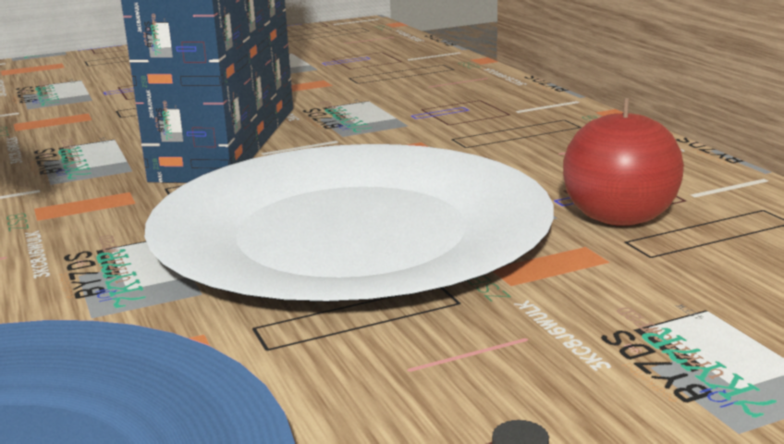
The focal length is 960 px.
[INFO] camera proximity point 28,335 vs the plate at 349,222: point 28,335
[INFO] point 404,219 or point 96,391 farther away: point 404,219
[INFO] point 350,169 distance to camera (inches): 24
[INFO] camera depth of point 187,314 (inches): 18
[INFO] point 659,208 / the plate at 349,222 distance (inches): 7
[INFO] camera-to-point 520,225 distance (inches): 20
